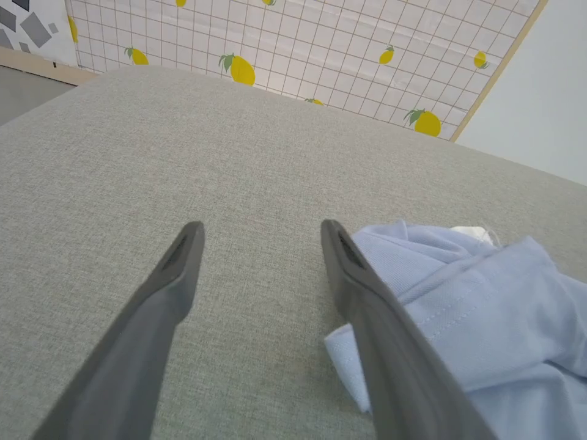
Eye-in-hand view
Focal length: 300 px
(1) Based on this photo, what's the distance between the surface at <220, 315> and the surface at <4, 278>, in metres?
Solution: 0.128
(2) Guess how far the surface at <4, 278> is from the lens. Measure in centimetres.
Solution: 15.1
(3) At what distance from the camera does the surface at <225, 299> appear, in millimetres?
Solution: 179
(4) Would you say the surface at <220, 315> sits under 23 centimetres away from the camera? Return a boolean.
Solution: True
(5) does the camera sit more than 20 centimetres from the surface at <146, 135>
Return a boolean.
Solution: True
